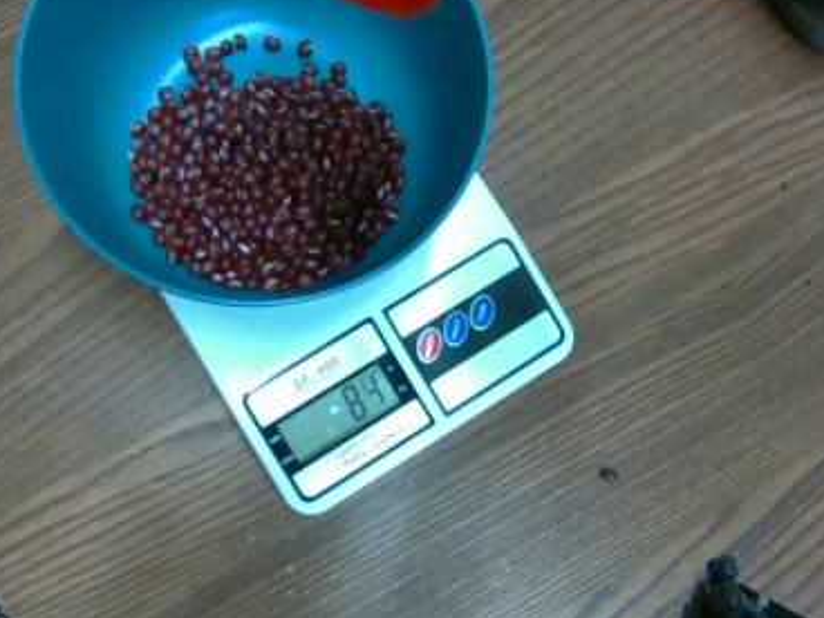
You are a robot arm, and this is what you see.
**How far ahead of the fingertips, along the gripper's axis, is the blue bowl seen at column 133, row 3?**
0.25 m

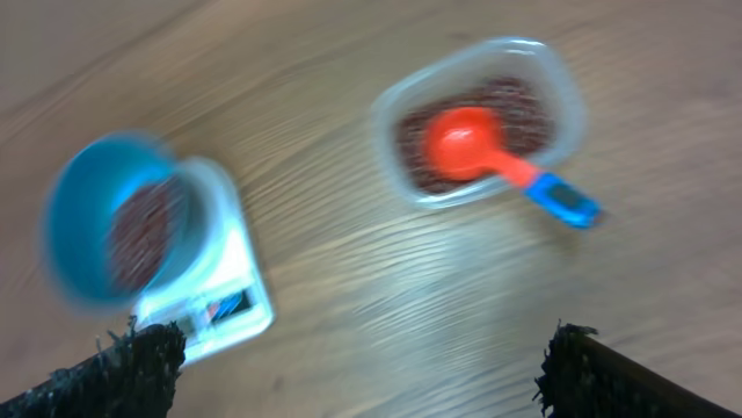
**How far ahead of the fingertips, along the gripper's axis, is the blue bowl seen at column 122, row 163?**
0.32 m

